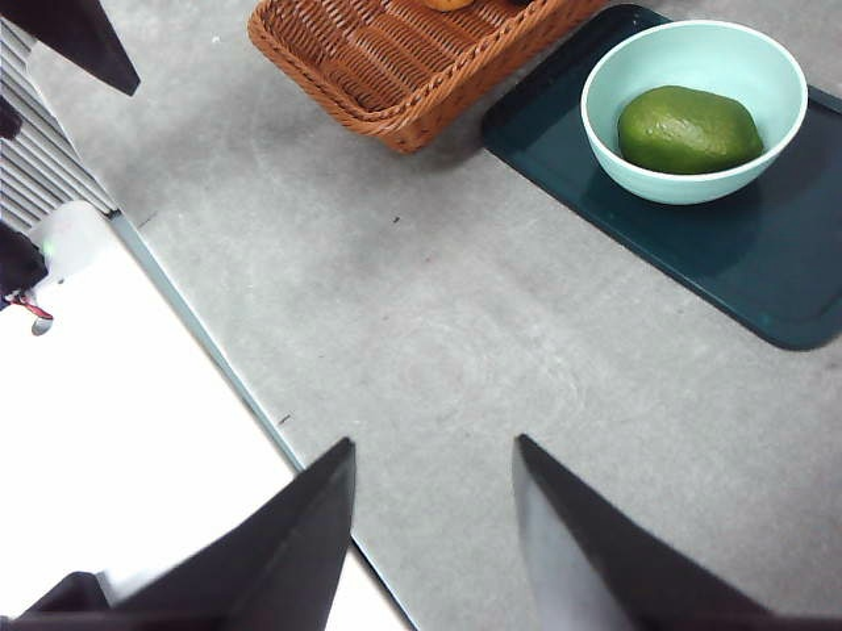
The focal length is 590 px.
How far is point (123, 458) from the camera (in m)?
0.391
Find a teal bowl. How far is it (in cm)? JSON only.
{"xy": [711, 55], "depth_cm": 36.8}
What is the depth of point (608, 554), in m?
0.077
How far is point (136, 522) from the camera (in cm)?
36.9
